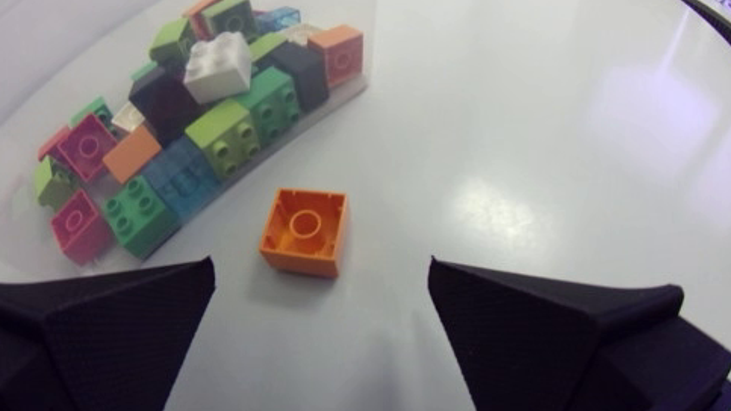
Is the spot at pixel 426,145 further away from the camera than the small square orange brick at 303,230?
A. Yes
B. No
A. Yes
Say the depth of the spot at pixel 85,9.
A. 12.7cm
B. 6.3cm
B. 6.3cm
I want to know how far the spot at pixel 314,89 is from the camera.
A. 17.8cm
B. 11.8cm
A. 17.8cm
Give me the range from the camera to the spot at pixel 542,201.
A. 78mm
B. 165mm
B. 165mm
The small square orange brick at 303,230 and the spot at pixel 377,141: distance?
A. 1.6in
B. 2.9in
B. 2.9in
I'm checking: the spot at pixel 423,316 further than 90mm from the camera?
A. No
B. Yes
B. Yes
